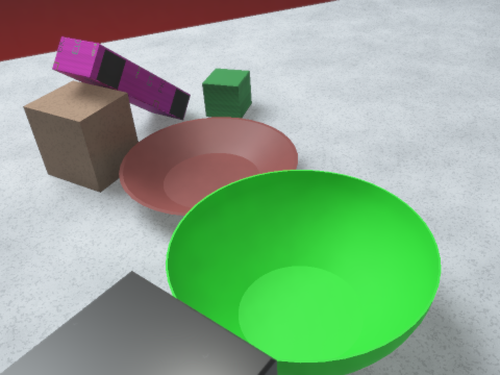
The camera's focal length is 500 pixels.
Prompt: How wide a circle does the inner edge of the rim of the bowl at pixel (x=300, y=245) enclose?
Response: approx. 141mm

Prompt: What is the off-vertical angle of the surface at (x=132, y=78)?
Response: approx. 0 degrees

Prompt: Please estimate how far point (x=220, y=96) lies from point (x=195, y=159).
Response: approx. 87mm

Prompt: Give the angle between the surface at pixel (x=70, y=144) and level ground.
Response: approx. 90 degrees

